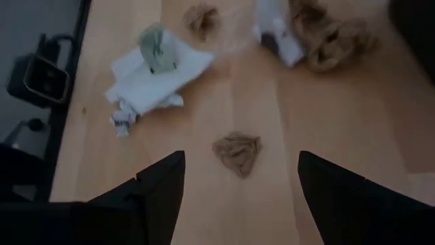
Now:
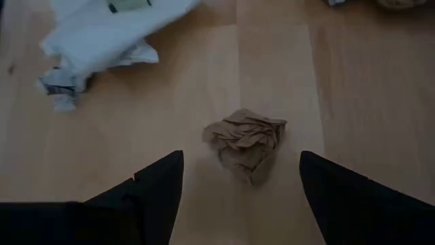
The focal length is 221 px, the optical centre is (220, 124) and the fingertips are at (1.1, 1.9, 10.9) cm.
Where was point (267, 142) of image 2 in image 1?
[249, 149]
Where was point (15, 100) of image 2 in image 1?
[88, 130]
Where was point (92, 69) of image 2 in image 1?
[144, 110]
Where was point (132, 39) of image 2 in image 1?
[169, 91]
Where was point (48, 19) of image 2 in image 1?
[109, 76]
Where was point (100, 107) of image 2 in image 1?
[145, 134]
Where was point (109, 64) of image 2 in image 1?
[155, 107]
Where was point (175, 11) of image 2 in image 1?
[193, 72]
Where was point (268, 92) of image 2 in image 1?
[250, 120]
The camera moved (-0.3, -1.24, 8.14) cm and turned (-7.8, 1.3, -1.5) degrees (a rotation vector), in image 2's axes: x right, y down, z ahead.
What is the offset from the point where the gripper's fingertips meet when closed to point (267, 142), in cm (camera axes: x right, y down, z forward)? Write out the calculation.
Same point in image 1: (249, 149)
Lens distortion: small
Without the rotation = (249, 149) rotated by (7.8, -1.3, 1.5) degrees = (243, 119)
Parallax in x = 243 - 267 = -24 px
Pixels from centre = 243 - 220 = 23 px
Depth = (focal length * move right - pixels from centre * move ahead) / parallax = (221 * (-0.3) - 23 * 8.14) / (-24) = (-66.3 - 187.22) / (-24) = -253.52 / (-24) = 10.6 cm
Right of the camera = (x - centre x) * depth / focal length = (267 - 220) * 10.6 / 221 = 2.3 cm
Down from the camera = (y - centre y) * depth / focal length = (142 - 124) * 10.6 / 221 = 0.9 cm
Offset = (right, down, depth) - fingertips = (2.3, 0.9, 10.6) - (1.1, 1.9, 10.9) = (1.2, -1.0, -0.3) cm
If I closed now, would that point be between the fingertips? maybe
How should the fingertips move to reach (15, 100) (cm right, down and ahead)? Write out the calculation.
Same point in image 1: (88, 130)
Lens distortion: small
Without the rotation = (88, 130) rotated by (7.8, -1.3, 1.5) degrees = (80, 96)
Parallax in x = 80 - 15 = 65 px
Pixels from centre = 80 - 220 = -140 px
Depth = (focal length * move right - pixels from centre * move ahead) / parallax = (221 * (-0.3) - (-140) * 8.14) / 65 = (-66.3 - (-1139.6)) / 65 = 1073.3 / 65 = 16.5 cm
Right of the camera = (x - centre x) * depth / focal length = (15 - 220) * 16.5 / 221 = -15.3 cm
Down from the camera = (y - centre y) * depth / focal length = (100 - 124) * 16.5 / 221 = -1.8 cm
Offset = (right, down, depth) - fingertips = (-15.3, -1.8, 16.5) - (1.1, 1.9, 10.9) = (-16.4, -3.7, 5.6) cm
If I closed now, would that point be between the fingertips? no
